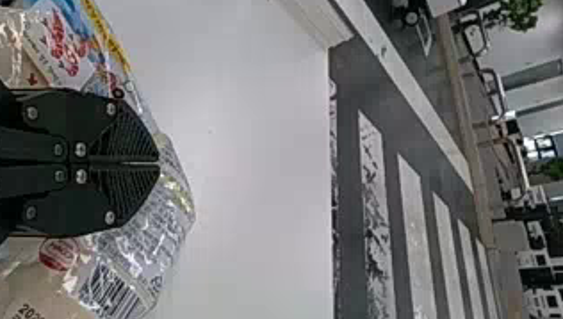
Input: closer to camera: point (460, 102) or point (394, 273)? Reply in plain English.
Output: Point (394, 273) is the nearer one.
Input: How far off is point (218, 182) from whoever took this picture? Reply in plain English.
Output: That's 0.31 m.
Input: Which object lies further away from the lens, point (424, 271) or point (373, 179)? Reply in plain English.
Output: The more distant is point (424, 271).
Input: What's the depth of point (403, 273) in this frame? Reply in plain English.
Output: Close to 2.71 m.
